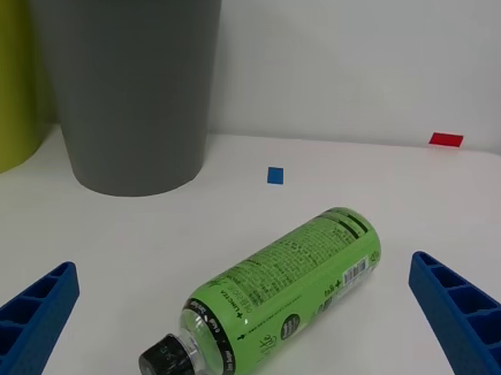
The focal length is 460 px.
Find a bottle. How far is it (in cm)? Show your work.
Position in the image: (273, 297)
Edges: (228, 270), (287, 340)
Size in the image = √((287 - 228)² + (340 - 270)²) = 92 px
Actual size ≈ 6.1 cm
Distance from the camera = focal length × actual size / size in the image = 460 × 6.1 / 92 = 30.5 cm
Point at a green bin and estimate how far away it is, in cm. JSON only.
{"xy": [0, 70], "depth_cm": 47.5}
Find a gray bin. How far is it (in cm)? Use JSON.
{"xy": [131, 83], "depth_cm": 42.4}
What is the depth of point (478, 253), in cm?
43.8
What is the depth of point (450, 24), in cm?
56.7
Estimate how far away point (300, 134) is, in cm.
64.8
